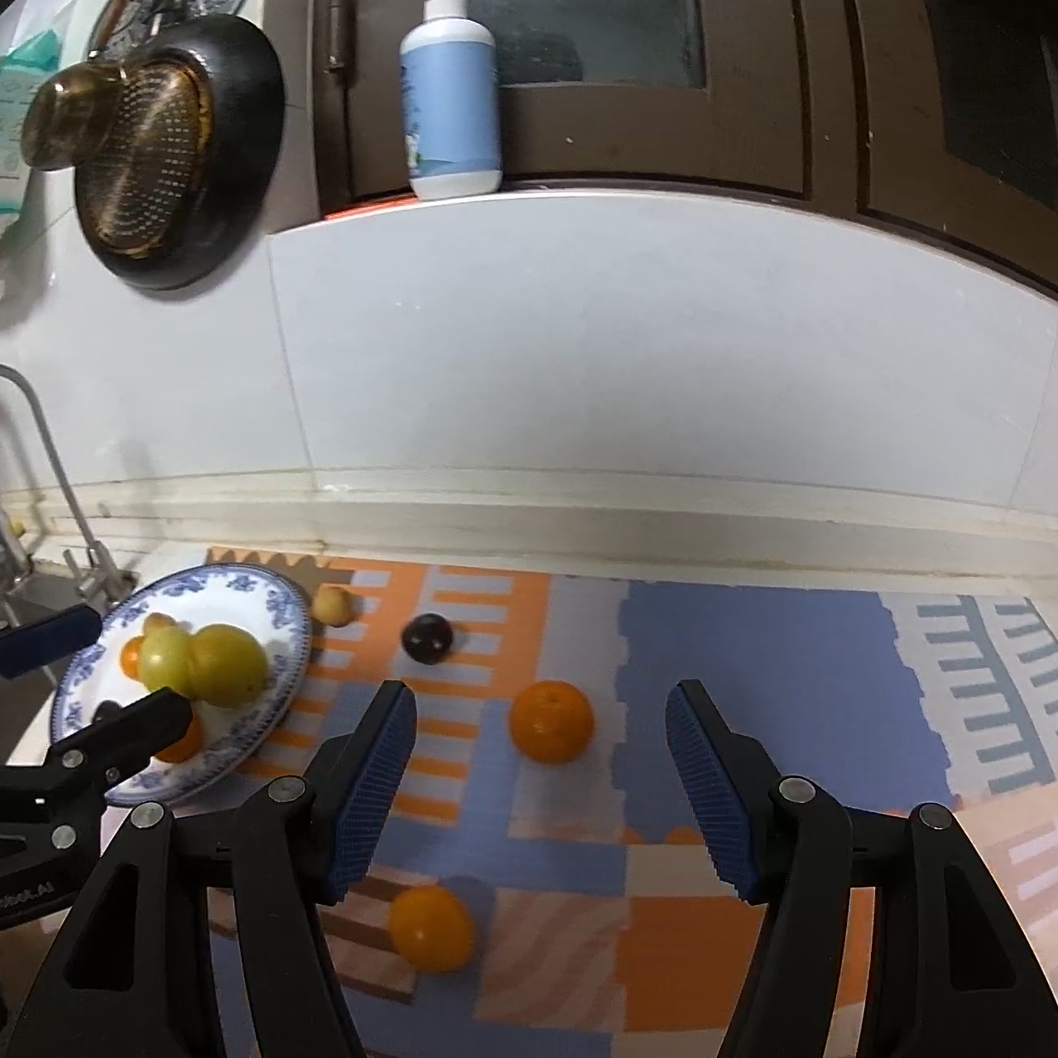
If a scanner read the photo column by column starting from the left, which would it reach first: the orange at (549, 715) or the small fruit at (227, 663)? the small fruit
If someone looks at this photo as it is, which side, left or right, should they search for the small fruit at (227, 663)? left
